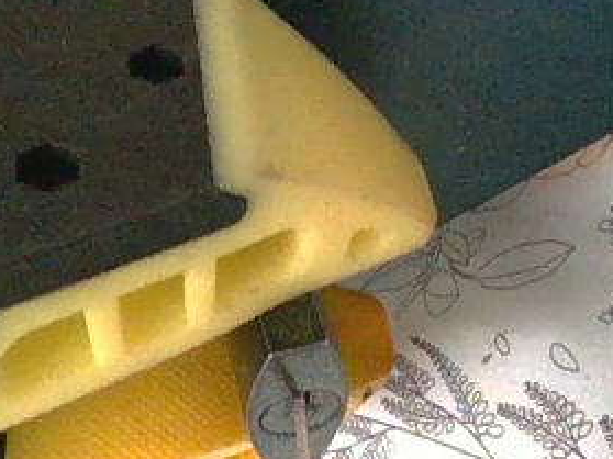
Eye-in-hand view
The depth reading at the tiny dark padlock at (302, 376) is 108 mm.
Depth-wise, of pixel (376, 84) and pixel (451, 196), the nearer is pixel (376, 84).
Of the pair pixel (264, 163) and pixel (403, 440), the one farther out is pixel (403, 440).
